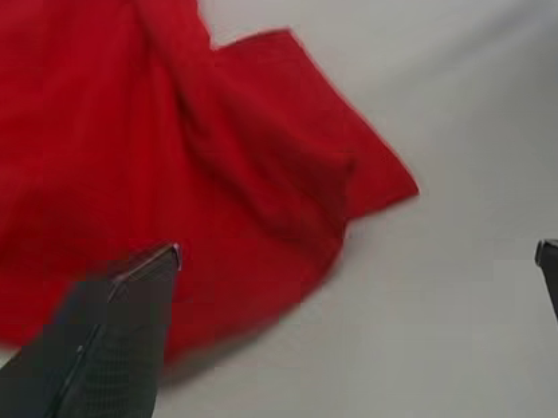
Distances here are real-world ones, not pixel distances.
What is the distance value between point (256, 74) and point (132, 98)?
0.211ft

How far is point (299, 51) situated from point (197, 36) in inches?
2.38

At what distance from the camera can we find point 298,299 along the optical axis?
182 millimetres

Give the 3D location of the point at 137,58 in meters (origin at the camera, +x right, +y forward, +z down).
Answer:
(-0.077, 0.292, -0.082)

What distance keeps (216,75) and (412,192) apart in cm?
11.5

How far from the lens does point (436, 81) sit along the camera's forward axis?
0.805 feet

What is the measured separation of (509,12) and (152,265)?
26.4cm

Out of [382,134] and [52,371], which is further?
[382,134]

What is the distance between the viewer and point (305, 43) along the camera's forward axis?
27.8cm

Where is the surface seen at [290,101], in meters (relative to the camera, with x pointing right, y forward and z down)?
(0.005, 0.249, -0.051)

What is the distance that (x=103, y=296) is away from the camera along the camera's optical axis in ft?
0.233

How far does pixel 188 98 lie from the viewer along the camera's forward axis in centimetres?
25.6

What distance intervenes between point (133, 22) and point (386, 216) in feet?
0.667

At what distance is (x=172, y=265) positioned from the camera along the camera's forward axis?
9.9 centimetres

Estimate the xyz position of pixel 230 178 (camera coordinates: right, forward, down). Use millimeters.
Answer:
(-20, 214, -12)

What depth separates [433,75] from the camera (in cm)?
24.8

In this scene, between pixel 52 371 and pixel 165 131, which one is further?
pixel 165 131

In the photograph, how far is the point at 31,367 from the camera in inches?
2.43

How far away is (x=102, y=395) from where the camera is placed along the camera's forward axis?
65 millimetres

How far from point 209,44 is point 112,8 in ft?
0.273
